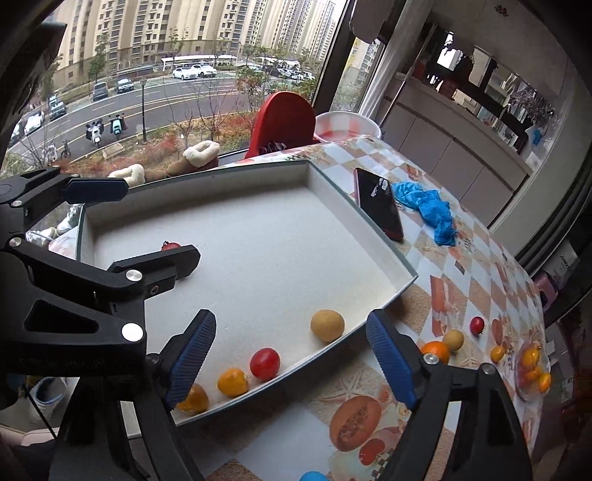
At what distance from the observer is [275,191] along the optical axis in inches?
11.33

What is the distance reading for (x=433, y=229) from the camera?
0.35m

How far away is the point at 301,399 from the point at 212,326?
0.10 metres

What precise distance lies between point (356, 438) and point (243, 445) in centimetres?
8.8

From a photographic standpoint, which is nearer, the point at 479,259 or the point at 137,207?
the point at 137,207

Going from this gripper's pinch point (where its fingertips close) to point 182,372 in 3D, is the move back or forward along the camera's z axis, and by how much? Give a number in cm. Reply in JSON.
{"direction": "back", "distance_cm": 5.8}

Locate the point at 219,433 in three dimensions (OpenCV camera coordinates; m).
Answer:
(-0.049, 0.126, 0.116)

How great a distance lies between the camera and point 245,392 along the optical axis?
131 millimetres

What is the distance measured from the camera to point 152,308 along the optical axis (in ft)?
0.51

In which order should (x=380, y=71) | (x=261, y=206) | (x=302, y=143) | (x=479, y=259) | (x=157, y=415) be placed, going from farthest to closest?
(x=380, y=71) → (x=302, y=143) → (x=479, y=259) → (x=261, y=206) → (x=157, y=415)

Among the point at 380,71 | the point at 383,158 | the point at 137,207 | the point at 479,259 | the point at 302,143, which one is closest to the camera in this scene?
the point at 137,207

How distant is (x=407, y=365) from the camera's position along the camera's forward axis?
69 millimetres

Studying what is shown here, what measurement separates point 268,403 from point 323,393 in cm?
4.5

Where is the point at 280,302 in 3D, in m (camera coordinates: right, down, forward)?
(-0.009, 0.043, 0.193)

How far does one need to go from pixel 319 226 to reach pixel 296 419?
0.20 meters

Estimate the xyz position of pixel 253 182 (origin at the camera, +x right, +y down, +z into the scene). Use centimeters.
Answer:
(-4.7, -8.8, 27.6)

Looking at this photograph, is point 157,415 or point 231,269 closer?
point 157,415

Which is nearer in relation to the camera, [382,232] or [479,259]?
[382,232]

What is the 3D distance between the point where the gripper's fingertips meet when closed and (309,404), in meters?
0.08

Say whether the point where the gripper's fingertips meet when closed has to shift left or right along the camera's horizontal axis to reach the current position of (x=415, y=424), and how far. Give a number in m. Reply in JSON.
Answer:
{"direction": "right", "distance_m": 0.035}

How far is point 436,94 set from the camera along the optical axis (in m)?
0.98

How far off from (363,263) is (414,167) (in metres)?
0.47

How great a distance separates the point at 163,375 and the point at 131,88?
64.47 inches

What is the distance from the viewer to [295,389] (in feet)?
0.50

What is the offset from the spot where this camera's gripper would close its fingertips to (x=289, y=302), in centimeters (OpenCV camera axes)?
(-0.2, 0.7, 6.5)

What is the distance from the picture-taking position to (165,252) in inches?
3.84

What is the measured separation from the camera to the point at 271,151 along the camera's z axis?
874 mm
